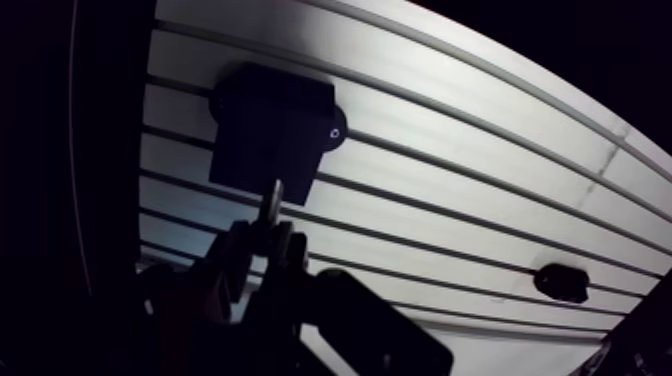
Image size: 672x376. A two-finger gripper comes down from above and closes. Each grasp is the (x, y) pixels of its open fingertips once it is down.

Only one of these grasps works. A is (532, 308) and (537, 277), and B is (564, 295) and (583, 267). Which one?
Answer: B

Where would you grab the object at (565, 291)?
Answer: [[544, 298], [570, 261]]

